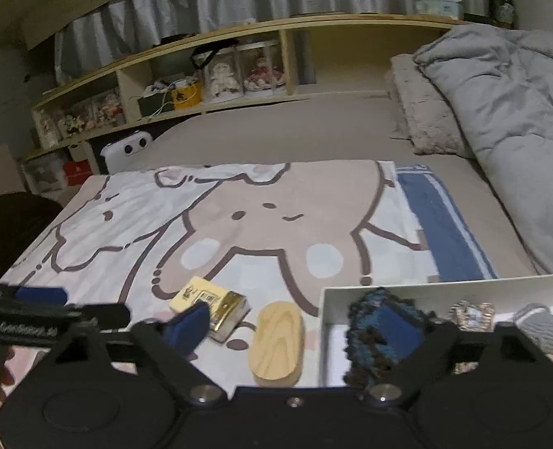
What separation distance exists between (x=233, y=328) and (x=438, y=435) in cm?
28.6

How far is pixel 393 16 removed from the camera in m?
0.776

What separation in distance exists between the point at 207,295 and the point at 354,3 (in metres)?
1.259

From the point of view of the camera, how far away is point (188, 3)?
1.127m

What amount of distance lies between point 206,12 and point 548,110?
1.319 m

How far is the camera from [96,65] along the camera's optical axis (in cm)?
131.1

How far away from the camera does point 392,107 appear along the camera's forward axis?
814 mm

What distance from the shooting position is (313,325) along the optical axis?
0.294 meters

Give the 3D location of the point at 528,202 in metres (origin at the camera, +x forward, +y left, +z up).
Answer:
(0.332, -0.363, 0.033)

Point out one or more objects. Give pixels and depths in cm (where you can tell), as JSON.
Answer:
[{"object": "dark blue knit", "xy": [367, 305], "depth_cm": 23.1}, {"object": "white box", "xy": [333, 313], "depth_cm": 26.8}, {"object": "yellow tissue pack", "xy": [209, 303]}, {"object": "oval wooden block", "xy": [276, 345], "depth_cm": 26.2}]

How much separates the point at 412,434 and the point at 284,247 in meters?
0.356

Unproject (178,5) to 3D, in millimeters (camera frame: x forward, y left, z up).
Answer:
(1145, 492, 1054)

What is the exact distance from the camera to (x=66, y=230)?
1.638 ft

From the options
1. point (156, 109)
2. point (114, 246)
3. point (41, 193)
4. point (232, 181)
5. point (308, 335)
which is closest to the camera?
point (308, 335)

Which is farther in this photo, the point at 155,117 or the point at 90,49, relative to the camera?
the point at 90,49

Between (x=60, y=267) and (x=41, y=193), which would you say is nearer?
(x=60, y=267)

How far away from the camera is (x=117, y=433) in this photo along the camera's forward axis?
4.0 cm

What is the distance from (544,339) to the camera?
0.563 ft
